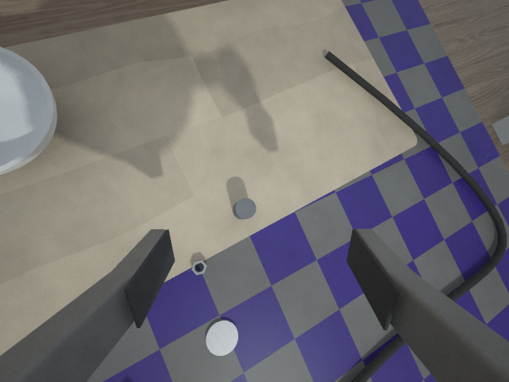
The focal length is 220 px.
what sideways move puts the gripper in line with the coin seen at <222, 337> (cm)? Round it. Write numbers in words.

three centimetres to the left

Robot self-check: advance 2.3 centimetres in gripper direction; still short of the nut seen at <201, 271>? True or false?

true

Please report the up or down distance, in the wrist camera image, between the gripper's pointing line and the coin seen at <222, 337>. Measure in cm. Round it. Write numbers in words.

nine centimetres down

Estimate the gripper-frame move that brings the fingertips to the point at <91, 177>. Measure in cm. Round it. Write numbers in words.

twelve centimetres to the left, two centimetres up, six centimetres forward

